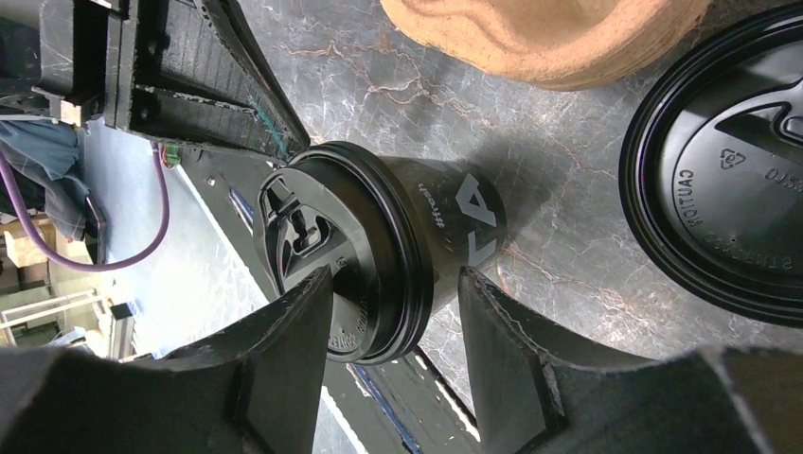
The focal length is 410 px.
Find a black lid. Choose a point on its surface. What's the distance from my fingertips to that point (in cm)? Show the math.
Where the fingertips would meet: at (395, 274), depth ≈ 15.0 cm
Black lid: at (712, 153), depth ≈ 13.8 cm
Forward = object depth − fingertip depth = 13.8 − 15.0 = -1.2 cm
Right of the fingertips ≈ 10.8 cm
Down from the fingertips ≈ -4.2 cm
Distance = √(forward² + right² + down²) = √((-1.2)² + 10.8² + (-4.2)²) = 11.6 cm
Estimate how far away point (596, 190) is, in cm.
18.5
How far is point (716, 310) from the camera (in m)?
0.164
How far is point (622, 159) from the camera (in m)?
0.148
